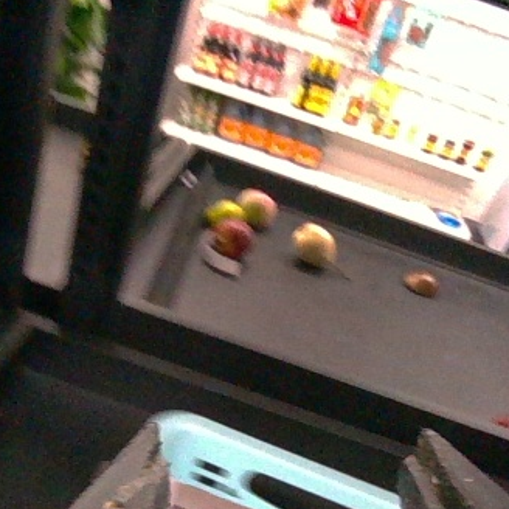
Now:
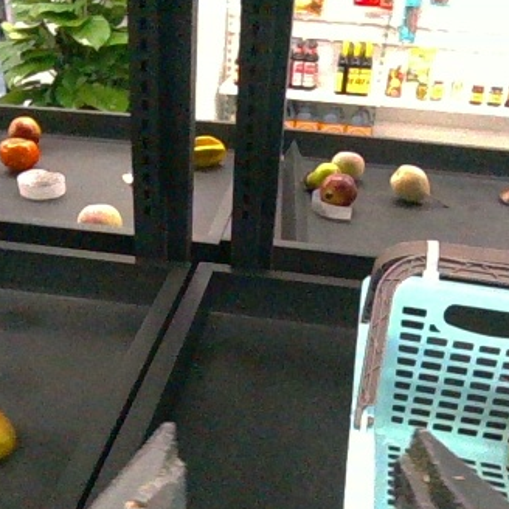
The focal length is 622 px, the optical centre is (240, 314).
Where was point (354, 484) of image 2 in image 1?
out of view
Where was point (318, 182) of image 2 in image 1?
[214, 222]
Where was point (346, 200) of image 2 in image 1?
[238, 252]
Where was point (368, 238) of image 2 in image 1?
[250, 305]
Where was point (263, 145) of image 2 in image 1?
[113, 198]
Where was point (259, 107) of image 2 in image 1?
[115, 156]
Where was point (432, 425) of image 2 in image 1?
out of view
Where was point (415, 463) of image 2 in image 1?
on the gripper
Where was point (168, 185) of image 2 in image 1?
out of view
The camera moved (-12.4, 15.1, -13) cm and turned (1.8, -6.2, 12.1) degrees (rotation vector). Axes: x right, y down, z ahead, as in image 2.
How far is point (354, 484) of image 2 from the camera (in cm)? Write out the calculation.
In image 1: out of view, so can't triangulate
Depth by eye ≈ 41.3 cm
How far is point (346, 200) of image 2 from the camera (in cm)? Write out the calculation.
In image 1: (238, 252)
Lens distortion: small
Without the rotation = (238, 252) rotated by (-1.8, 6.2, -12.1) degrees = (294, 266)
Parallax in y = 266 − 200 = 66 px
Pixels from centre = 266 − 314 = -48 px
Depth = (focal length × move down − pixels from centre × move ahead) ÷ parallax = (622 × 15.1 − (-48) × (-13)) ÷ 66 = (9392.2 − 624) ÷ 66 = 8768.2 ÷ 66 = 132.9 cm
